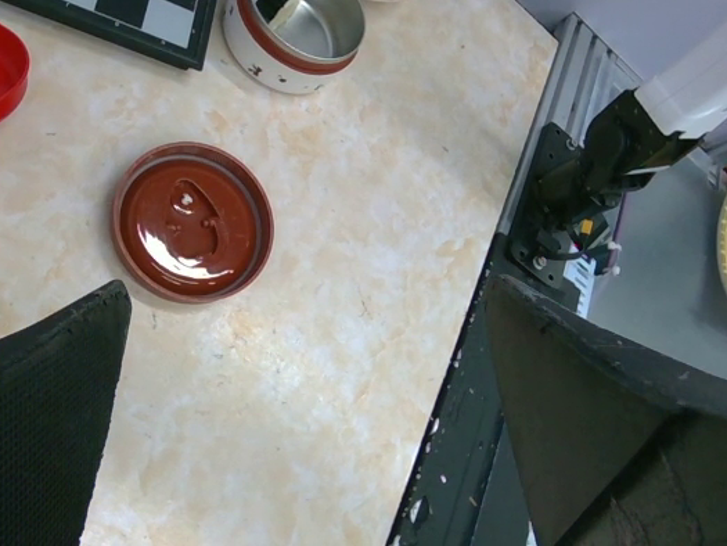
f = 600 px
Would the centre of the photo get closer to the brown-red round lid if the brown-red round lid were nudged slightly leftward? No
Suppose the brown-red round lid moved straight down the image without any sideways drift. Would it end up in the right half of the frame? No
